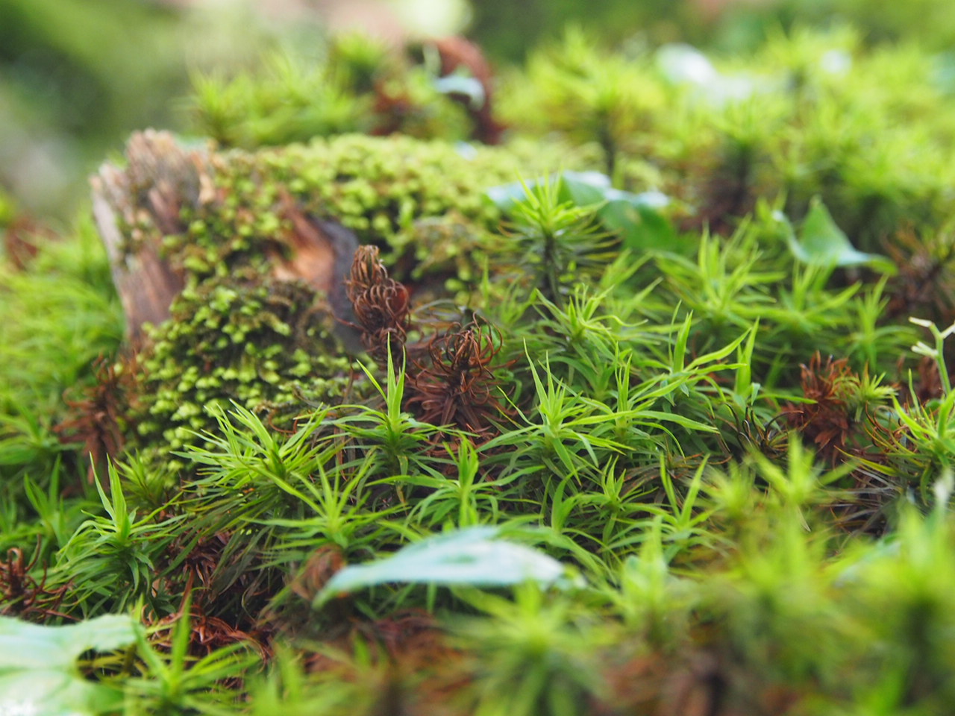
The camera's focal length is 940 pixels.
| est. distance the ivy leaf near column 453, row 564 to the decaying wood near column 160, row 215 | 12.1 cm |
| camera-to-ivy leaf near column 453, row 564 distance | 13.3 cm |
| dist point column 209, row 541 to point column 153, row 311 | 6.2 cm |
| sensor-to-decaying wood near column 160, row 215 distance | 21.2 cm |
